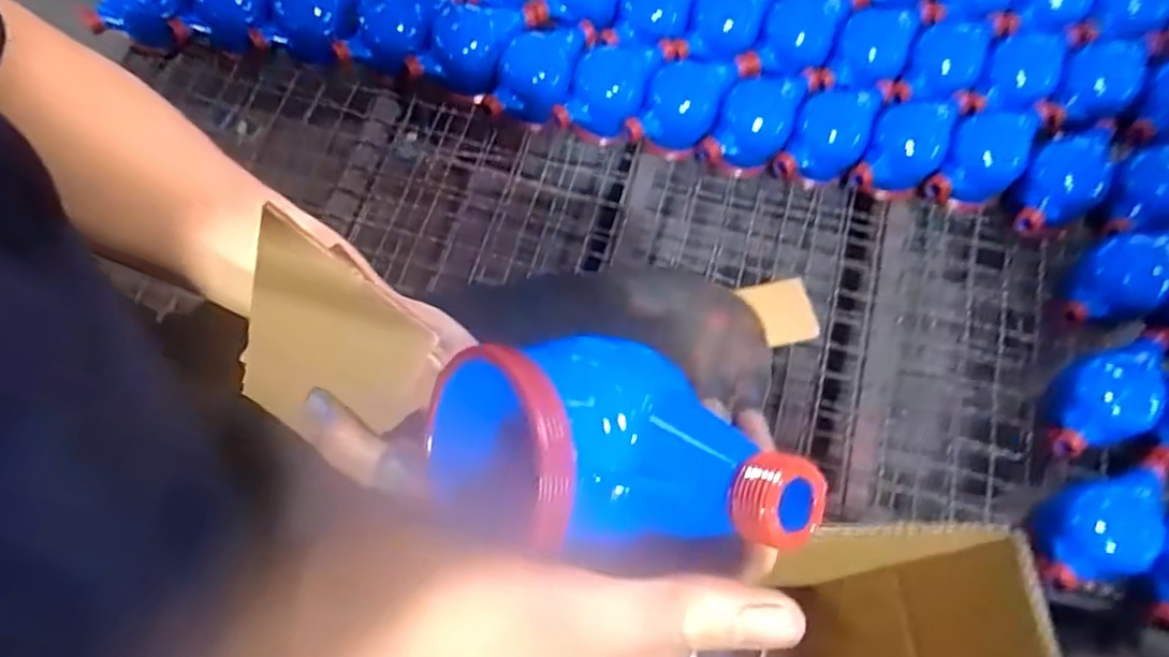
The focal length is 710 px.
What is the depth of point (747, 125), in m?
0.783
